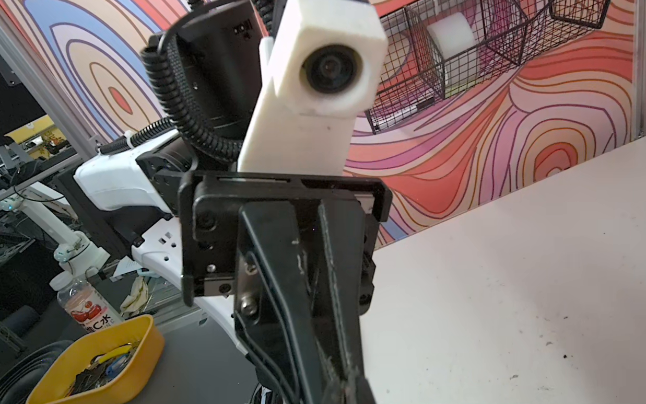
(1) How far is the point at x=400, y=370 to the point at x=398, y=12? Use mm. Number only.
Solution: 525
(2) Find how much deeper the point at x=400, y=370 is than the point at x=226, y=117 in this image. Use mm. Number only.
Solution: 308
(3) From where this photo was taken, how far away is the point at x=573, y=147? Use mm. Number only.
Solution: 734
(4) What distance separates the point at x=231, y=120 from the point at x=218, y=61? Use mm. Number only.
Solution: 31
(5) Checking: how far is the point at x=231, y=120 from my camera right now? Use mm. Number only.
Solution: 202
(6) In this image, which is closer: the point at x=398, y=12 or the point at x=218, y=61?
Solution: point at x=218, y=61
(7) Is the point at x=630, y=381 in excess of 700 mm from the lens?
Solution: no
